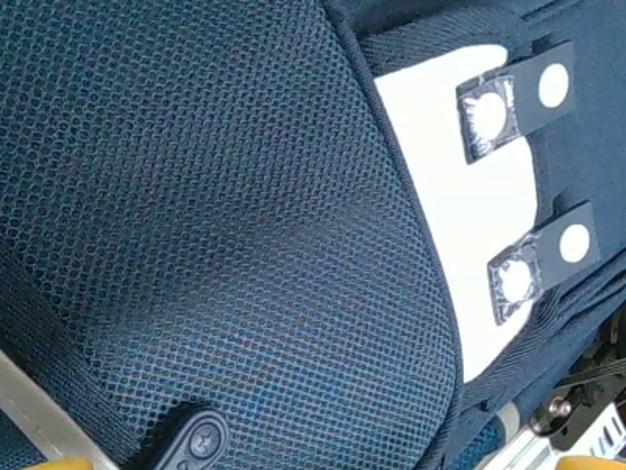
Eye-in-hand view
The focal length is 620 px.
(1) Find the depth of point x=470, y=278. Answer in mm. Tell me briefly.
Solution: Approximately 204 millimetres.
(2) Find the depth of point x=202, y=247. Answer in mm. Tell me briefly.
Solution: Approximately 144 millimetres.
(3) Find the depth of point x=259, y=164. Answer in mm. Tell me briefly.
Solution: Approximately 153 millimetres.
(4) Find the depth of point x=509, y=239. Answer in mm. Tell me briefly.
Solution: Approximately 214 millimetres.
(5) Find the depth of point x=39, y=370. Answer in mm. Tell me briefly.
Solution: Approximately 125 millimetres.
